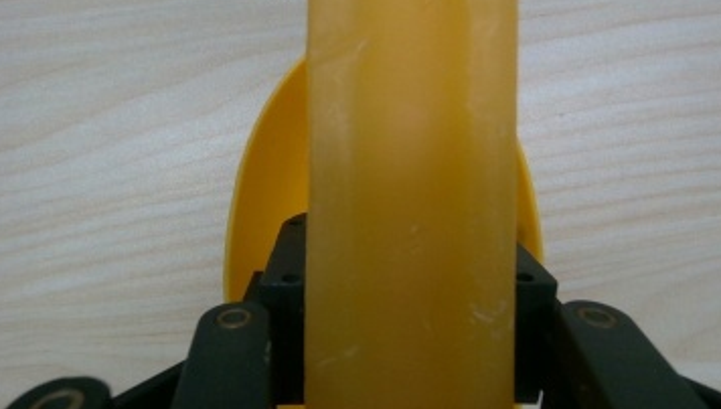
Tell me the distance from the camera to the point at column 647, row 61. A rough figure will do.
17 cm.
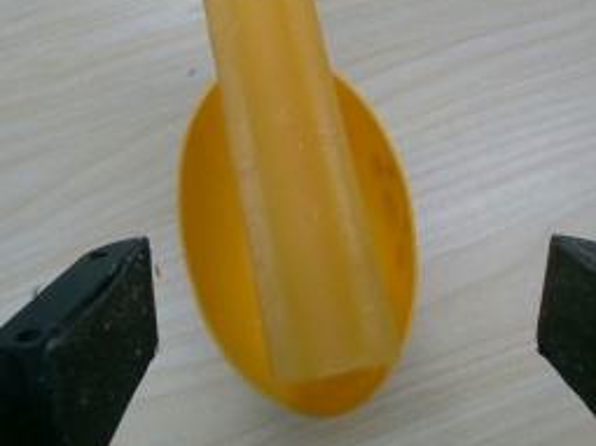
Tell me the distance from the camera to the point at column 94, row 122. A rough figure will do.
25 cm.
